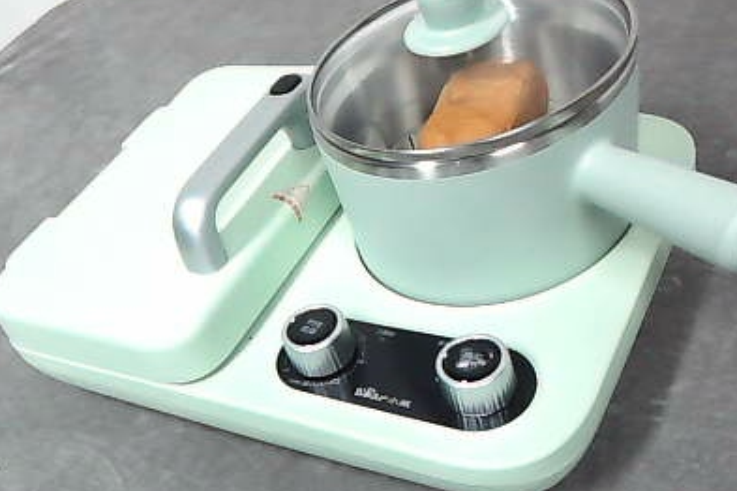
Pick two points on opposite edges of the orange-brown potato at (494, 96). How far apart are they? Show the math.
True size ≈ 5.9 cm
Edge pixels: (427, 117), (544, 81)
Apparent size = √((544 - 427)² + (117 - 81)²) = 122 px
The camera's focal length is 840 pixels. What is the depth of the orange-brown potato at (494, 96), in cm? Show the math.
Depth = focal length · true size / apparent size = 840 · 5.9 / 122 = 40.6 cm
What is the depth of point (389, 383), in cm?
40.1
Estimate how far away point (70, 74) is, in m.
0.902
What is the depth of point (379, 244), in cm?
41.8
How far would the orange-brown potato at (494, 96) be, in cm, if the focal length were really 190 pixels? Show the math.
Depth = focal length · true size / apparent size = 190 · 5.9 / 122 = 9.2 cm
